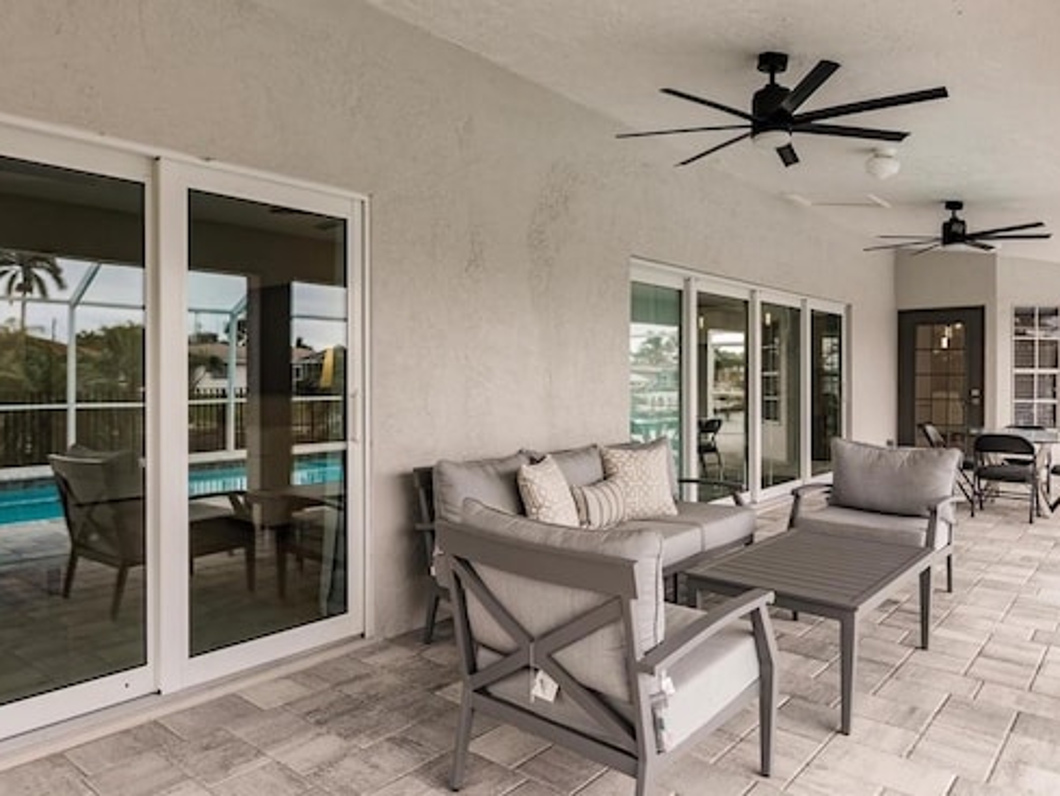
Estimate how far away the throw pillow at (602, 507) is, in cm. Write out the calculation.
Endpoints: (577, 510), (625, 498)
True span ≈ 27.0 cm
Apparent span = √((625 − 577)² + (510 − 498)²) = 49 px
Focal length ≈ 760 px
Distance from the camera = focal length × true span / apparent span = 760 × 27.0 / 49 = 418.8 cm
